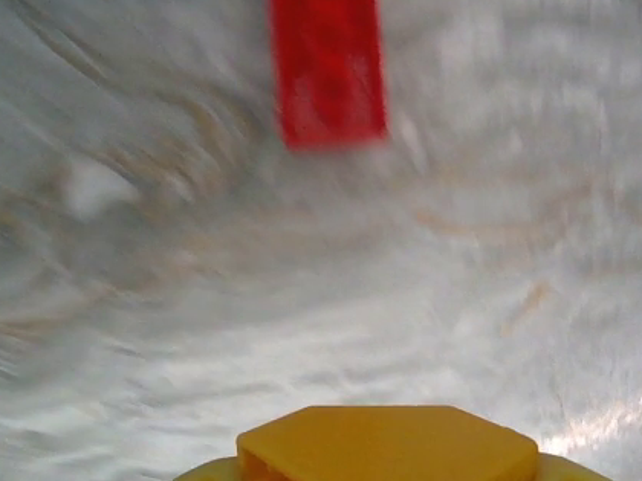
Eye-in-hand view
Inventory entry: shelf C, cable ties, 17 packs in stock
**Let me know the depth of the point at (440, 60).**
Approximately 201 mm

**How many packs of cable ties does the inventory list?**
The inventory lists 17 packs of cable ties.

**Find the distance between the point at (603, 37) and the camera.**
Approximately 199 mm

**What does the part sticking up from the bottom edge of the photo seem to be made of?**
Probably yellow-orange plastic

**Estimate the camera's range to the spot located at (372, 477).**
Approximately 75 mm

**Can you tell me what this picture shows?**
It is a blurry close view of a shiny grey-white surface with brownish streaks, with a red strip at the top and a yellow-orange part at the bottom.

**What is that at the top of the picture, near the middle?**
It is a blurry red rectangular piece, though it's not clear exactly what it is.

